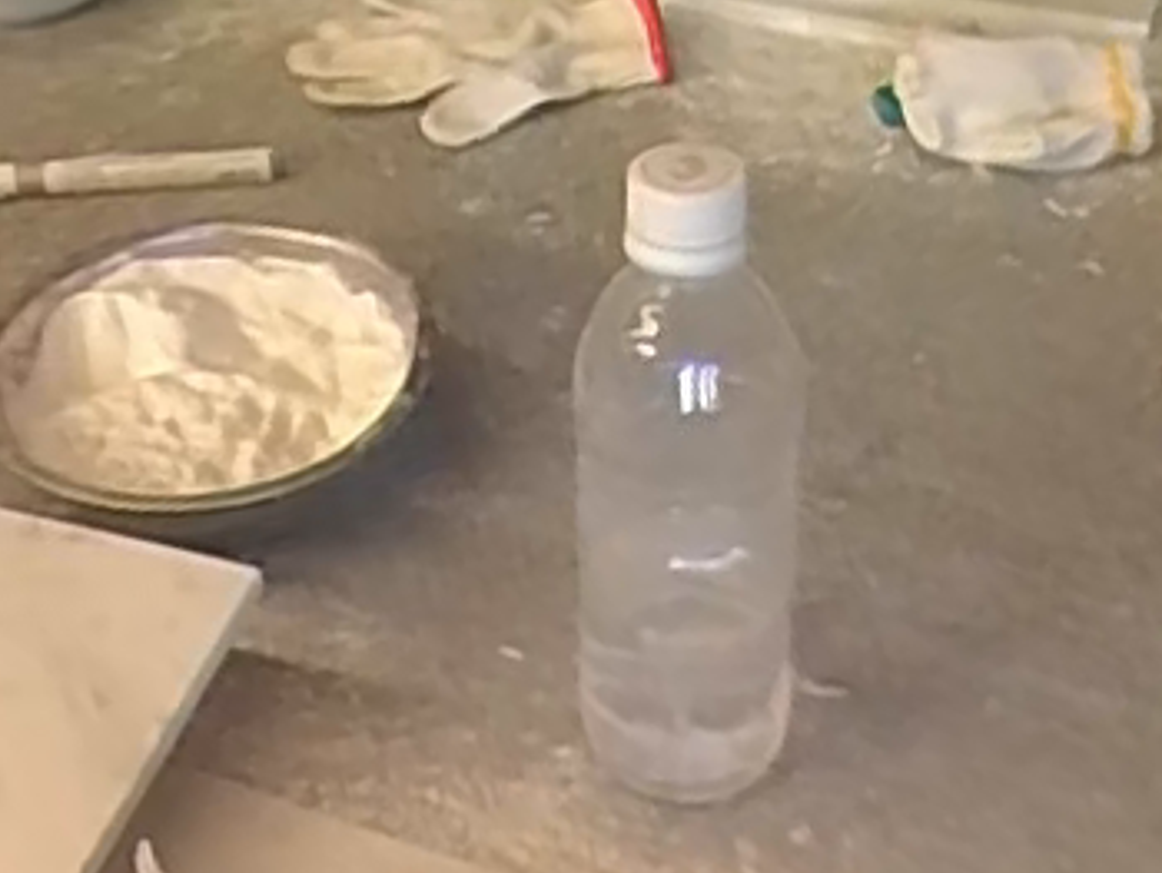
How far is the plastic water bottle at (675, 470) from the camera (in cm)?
52.1
